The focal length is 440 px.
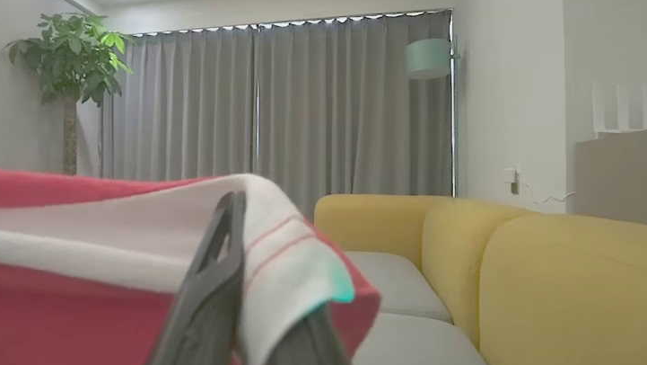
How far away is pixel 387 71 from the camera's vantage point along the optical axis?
3.586 metres

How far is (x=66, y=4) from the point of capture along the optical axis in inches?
128.53

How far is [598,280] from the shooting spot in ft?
2.376

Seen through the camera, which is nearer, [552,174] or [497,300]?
[497,300]

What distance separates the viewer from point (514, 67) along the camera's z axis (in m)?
2.073

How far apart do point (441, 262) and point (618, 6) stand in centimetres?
105.9

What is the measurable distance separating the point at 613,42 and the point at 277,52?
258.1cm

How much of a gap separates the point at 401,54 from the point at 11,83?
2.884 meters

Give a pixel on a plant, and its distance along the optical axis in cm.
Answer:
(70, 60), 288.7 cm

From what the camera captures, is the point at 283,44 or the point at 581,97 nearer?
the point at 581,97

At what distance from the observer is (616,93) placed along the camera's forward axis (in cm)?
150.2

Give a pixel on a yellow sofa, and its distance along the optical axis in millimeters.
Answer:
(613, 313), 652 millimeters

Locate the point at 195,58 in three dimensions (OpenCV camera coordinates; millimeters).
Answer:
(-1125, -1090, 3741)

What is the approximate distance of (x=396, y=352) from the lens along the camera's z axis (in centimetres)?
105.6

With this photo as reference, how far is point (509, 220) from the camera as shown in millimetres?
1349

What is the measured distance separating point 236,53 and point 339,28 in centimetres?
88.5

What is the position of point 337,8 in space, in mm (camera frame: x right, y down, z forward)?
(111, -1409, 3610)

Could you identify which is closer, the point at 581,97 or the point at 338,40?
the point at 581,97

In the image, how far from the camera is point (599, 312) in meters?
0.692
